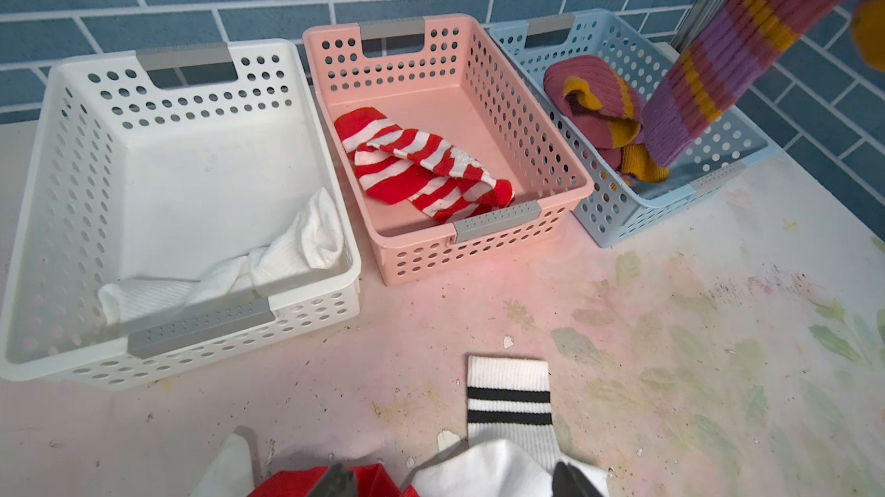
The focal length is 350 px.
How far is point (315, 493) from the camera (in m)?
0.078
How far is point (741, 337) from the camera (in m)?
0.360
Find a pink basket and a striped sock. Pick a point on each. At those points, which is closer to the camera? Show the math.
Pink basket: pixel (450, 90), depth ≈ 49.2 cm
Striped sock: pixel (408, 165), depth ≈ 37.8 cm
Compare the depths: 37.8 < 49.2
Closer: striped sock
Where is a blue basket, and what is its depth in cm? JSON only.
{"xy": [622, 209], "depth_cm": 34.0}
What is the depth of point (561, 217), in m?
0.353
